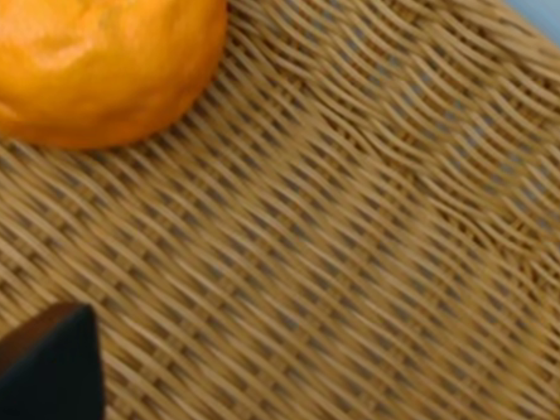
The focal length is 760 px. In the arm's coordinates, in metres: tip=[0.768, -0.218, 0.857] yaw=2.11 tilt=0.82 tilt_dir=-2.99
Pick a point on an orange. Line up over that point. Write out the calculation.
Orange: pixel (96, 4)
Spot straight below the gripper: (240, 386)
Gap right in the image ≈ -0.053 m
Gap up in the image ≈ 0.083 m
Image right, in the arm's axes = (cos(yaw), sin(yaw)) = (cos(2.11), sin(2.11)) = (-0.513, 0.858)
Image up, in the arm's axes = (-sin(yaw), cos(yaw)) = (-0.858, -0.513)
Move = gap right * image right + gap up * image up = -0.053 * (-0.513, 0.858) + 0.083 * (-0.858, -0.513) = (-0.044, -0.088) m
New position = tip + move = (0.768, -0.218) + (-0.044, -0.088) = (0.724, -0.306) m
Length of the move = sqrt((-0.044)^2 + (-0.088)^2) = 0.098 m
Lined up before the move (within 0.02 m)? 0.098 >= 0.02, so no
